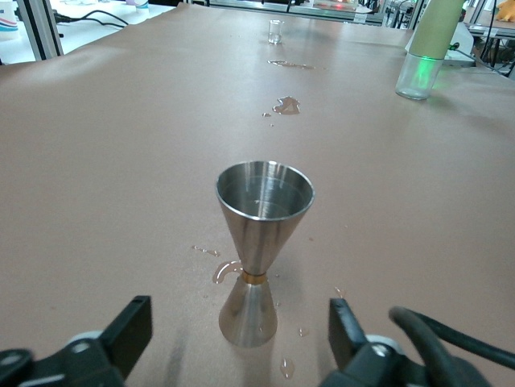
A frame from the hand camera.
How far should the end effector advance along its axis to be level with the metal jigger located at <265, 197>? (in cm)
1.4
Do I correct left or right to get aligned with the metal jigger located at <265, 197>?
right
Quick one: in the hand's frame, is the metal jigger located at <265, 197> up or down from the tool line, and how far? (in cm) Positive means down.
-6.1
